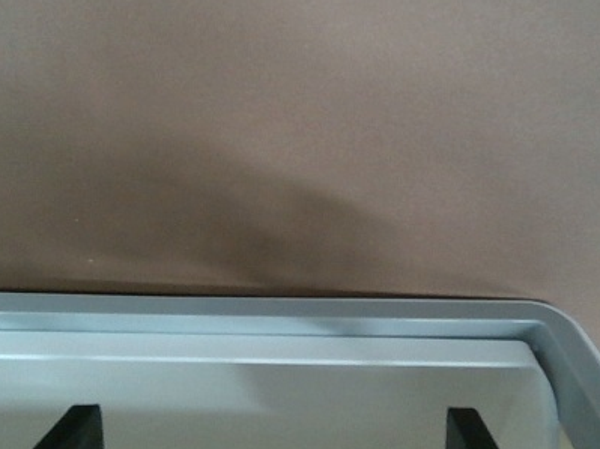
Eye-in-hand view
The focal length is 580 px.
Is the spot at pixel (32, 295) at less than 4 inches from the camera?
no
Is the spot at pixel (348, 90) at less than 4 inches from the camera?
no
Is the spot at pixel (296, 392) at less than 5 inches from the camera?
no
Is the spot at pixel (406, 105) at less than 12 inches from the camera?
yes
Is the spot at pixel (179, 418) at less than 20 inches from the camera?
yes
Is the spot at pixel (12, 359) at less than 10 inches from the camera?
yes
